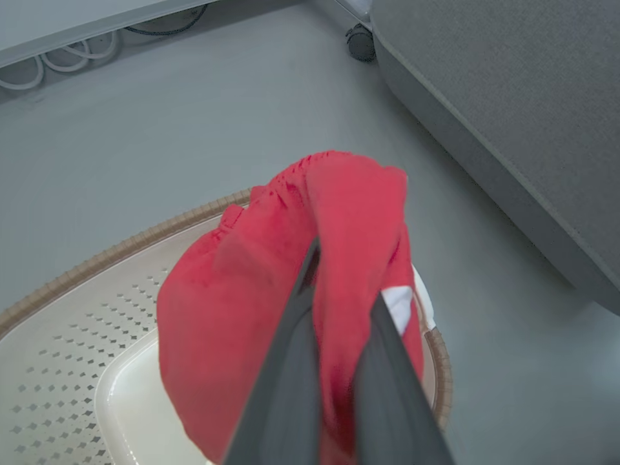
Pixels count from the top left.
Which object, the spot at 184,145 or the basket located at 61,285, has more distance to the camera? spot at 184,145
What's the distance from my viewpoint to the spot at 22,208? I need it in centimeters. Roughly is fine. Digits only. 41
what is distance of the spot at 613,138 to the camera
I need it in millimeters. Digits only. 230
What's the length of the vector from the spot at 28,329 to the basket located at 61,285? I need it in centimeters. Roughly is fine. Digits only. 4
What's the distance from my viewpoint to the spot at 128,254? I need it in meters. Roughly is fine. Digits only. 0.24
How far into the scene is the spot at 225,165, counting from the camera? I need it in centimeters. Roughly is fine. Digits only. 46
